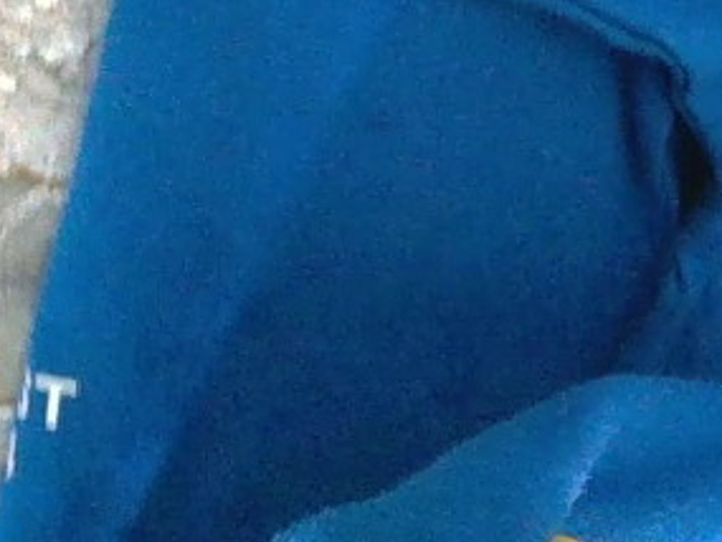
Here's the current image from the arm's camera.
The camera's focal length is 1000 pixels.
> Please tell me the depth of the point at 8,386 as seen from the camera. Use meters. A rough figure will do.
approx. 0.16 m
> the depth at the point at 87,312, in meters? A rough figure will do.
approx. 0.16 m
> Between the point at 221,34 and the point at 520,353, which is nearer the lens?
the point at 221,34
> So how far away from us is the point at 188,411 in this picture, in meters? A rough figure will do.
approx. 0.17 m
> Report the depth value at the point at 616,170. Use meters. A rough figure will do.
approx. 0.19 m
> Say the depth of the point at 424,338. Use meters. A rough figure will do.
approx. 0.19 m
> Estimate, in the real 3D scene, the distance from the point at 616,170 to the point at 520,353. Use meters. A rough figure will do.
approx. 0.04 m
